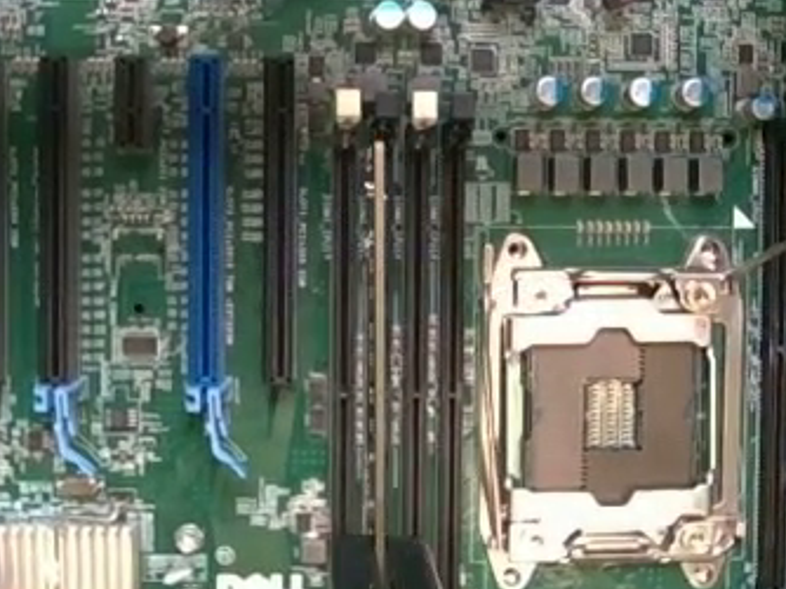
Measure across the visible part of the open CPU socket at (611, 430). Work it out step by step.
True size ≈ 8.4 cm
Opposite edges: (611, 272), (611, 561)
Apparent size = 561 - 272 = 289 px
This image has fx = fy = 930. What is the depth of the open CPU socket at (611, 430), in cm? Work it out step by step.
Depth = focal length * true size / apparent size = 930 * 8.4 / 289 = 27.0 cm
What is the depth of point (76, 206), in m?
0.263
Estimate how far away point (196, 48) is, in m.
0.265
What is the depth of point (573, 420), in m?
0.268
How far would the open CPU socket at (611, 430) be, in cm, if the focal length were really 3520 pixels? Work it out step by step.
Depth = focal length * true size / apparent size = 3520 * 8.4 / 289 = 102.3 cm
